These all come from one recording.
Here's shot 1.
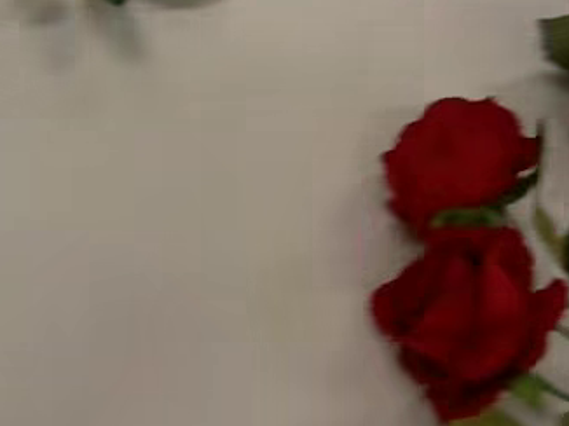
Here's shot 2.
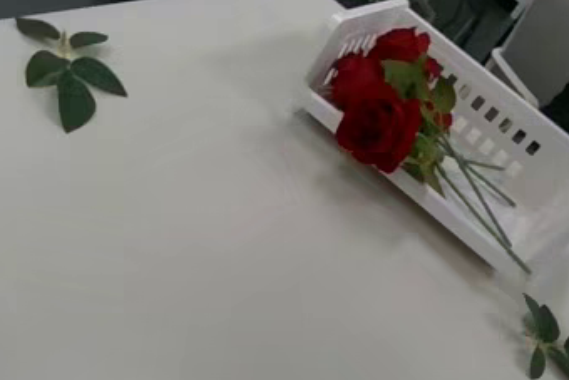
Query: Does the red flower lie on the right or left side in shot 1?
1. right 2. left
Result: 1
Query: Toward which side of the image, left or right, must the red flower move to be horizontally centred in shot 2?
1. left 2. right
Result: 1
